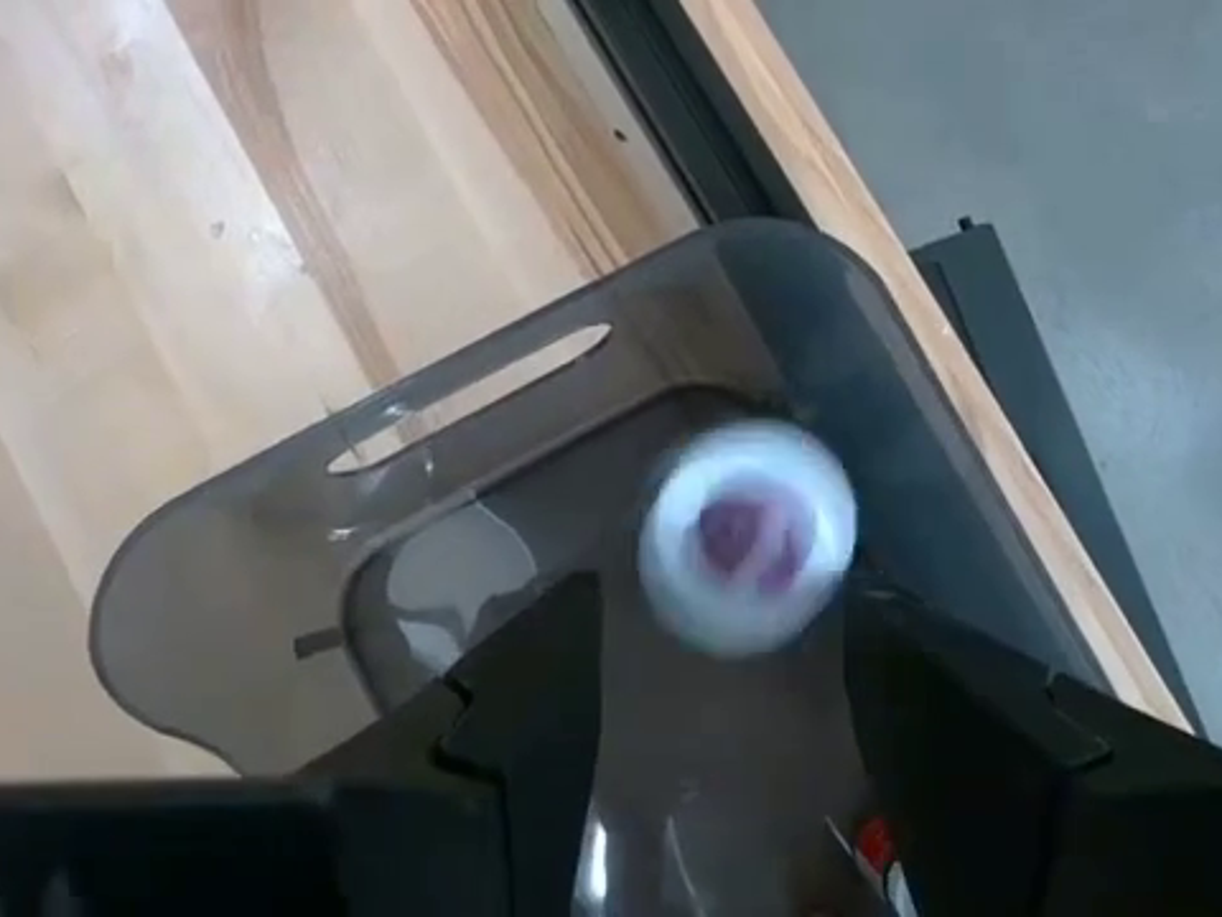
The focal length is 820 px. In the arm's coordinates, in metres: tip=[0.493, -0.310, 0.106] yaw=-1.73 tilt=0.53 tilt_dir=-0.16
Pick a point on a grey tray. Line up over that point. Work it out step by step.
Grey tray: at (232, 587)
Where the gripper would land: (692, 603)
Offset right in the picture ≈ -0.093 m
Offset up in the picture ≈ 0.002 m
Picture right, in the arm's axes = (cos(yaw), sin(yaw)) = (cos(-1.73), sin(-1.73)) = (-0.159, -0.987)
Picture up, in the arm's axes = (-sin(yaw), cos(yaw)) = (0.987, -0.159)
Move = offset right × picture right + offset up × picture up = -0.093 × (-0.159, -0.987) + 0.002 × (0.987, -0.159) = (0.017, 0.091) m
New position = tip + move = (0.493, -0.310) + (0.017, 0.091) = (0.510, -0.219) m
Length of the move = √(0.017² + 0.091²) = 0.093 m
Lined up to begin with (within 0.02 m)? 0.093 ≥ 0.02, so no
